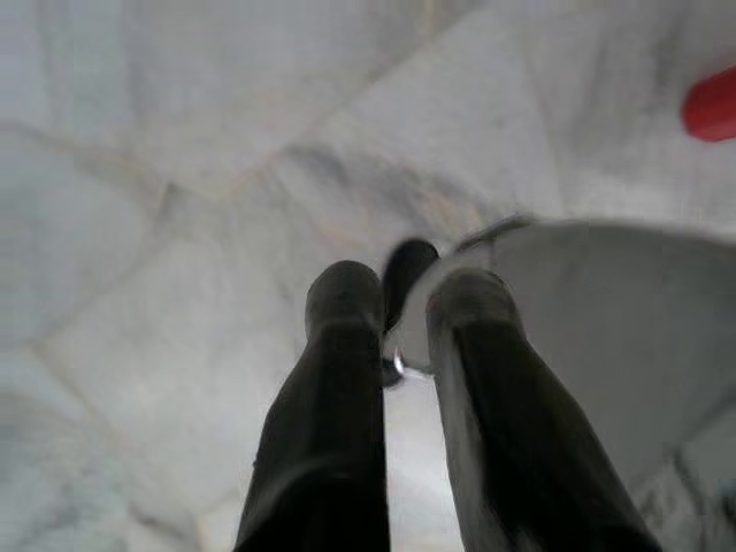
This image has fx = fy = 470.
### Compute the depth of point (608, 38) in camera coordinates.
23.2 inches

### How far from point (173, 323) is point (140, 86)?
11.8 inches

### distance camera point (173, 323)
24.1 inches

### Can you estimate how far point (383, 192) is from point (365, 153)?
2.1 inches

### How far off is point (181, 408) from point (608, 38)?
29.2 inches

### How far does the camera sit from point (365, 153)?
23.3 inches

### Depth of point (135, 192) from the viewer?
23.0 inches

